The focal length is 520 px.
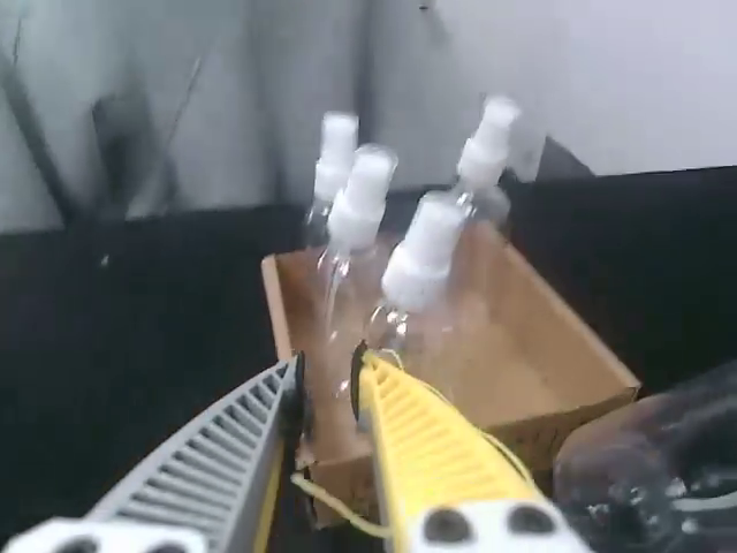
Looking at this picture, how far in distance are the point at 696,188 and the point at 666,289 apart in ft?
0.57

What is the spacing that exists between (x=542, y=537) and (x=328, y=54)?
555 millimetres

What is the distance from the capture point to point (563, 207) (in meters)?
0.47

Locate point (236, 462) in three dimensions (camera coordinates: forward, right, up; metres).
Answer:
(0.090, -0.020, -0.033)

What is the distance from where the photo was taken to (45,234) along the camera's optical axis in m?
0.48

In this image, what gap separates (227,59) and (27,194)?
0.24 meters

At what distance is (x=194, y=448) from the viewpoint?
9.4cm

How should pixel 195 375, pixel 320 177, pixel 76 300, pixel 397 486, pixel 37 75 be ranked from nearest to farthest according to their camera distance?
pixel 397 486 < pixel 320 177 < pixel 195 375 < pixel 76 300 < pixel 37 75

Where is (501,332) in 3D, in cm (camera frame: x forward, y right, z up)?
(34.7, 9.7, -4.1)

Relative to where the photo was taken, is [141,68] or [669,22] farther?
[669,22]

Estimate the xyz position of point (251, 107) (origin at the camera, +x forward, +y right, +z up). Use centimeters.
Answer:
(55.6, -11.0, 17.2)

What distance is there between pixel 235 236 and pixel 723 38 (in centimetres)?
73.9

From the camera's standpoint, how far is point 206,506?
80 mm

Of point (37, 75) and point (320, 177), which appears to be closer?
point (320, 177)

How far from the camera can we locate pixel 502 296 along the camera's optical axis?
341 millimetres

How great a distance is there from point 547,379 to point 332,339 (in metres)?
0.13

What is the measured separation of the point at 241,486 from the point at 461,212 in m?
0.13

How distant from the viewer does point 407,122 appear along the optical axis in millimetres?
619

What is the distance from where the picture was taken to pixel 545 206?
47.8 cm

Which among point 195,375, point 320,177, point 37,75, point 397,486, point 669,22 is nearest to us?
point 397,486

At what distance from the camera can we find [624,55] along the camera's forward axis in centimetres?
84.8

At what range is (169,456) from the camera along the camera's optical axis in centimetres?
8.9

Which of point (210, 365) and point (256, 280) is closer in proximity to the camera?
point (210, 365)
